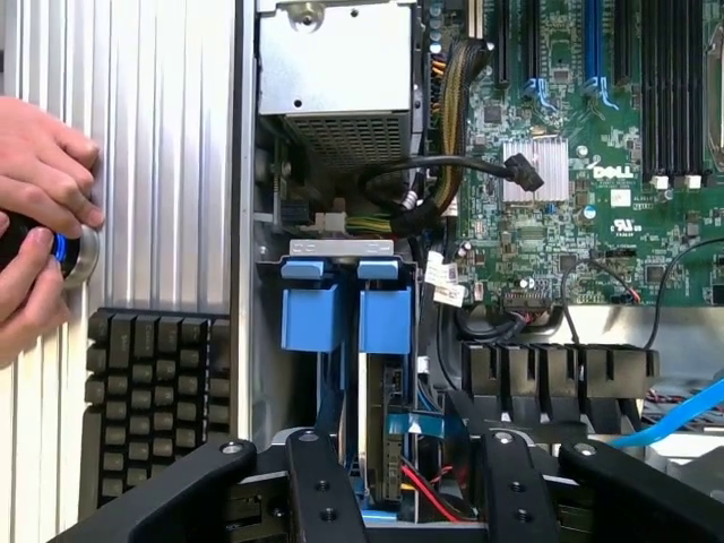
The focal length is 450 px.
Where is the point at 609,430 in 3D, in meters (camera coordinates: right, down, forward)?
(0.126, 0.079, 0.225)

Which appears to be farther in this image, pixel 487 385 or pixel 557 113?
pixel 557 113

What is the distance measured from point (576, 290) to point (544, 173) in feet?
0.27

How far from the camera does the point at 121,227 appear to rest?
364mm

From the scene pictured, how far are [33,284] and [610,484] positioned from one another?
37.4 cm

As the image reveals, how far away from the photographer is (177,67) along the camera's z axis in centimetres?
36.1

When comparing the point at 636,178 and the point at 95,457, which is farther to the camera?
the point at 95,457

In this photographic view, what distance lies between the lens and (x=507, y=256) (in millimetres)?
310

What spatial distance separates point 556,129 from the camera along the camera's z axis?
308 mm

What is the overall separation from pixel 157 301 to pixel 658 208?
14.91 inches

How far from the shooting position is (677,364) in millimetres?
308

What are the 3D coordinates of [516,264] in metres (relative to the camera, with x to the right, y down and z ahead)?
(0.108, -0.008, 0.310)

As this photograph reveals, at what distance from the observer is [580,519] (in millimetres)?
93

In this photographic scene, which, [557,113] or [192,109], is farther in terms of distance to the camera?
[192,109]

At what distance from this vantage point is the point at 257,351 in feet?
0.62

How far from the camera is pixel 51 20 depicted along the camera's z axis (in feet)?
1.22

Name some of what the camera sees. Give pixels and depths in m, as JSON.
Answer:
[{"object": "disk", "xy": [384, 413], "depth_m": 0.189}, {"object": "blue-lit button", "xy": [60, 247], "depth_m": 0.337}, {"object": "black keyboard", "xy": [157, 395], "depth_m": 0.320}]

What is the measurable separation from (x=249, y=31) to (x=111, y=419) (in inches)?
11.44
